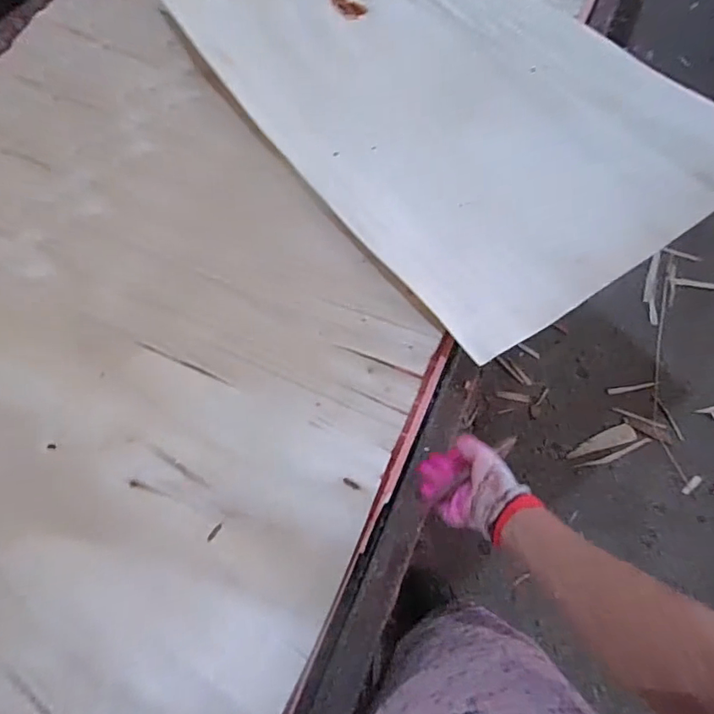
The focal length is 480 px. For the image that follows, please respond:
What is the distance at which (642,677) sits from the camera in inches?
15.70

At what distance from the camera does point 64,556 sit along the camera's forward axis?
2.215 feet

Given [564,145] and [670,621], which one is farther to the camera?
[564,145]

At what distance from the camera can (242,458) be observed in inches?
28.41

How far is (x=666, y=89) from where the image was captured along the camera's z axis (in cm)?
95.1

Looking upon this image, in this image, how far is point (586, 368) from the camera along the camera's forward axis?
1619 mm

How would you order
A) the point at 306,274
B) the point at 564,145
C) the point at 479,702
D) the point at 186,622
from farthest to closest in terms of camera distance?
the point at 564,145 → the point at 306,274 → the point at 186,622 → the point at 479,702

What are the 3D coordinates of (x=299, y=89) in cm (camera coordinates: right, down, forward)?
(-13.6, -61.9, 106.5)

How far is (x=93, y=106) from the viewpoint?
1.053m

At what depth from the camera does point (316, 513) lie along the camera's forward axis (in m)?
0.692

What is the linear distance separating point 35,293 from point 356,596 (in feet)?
2.529

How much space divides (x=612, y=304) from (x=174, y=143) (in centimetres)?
145.9

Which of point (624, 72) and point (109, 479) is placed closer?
point (109, 479)

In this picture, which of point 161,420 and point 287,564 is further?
point 161,420

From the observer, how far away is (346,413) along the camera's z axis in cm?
73.3

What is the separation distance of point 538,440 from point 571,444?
0.092m

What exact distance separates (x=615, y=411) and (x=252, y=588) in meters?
1.297

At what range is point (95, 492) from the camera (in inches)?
28.14

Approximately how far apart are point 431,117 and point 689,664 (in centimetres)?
103.5

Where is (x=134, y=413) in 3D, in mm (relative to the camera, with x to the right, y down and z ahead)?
(-361, 90, 768)

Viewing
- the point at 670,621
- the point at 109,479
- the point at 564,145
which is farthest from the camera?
the point at 564,145

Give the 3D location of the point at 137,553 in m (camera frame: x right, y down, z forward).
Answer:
(-0.307, 0.272, 0.672)

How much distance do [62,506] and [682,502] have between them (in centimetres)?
151.8
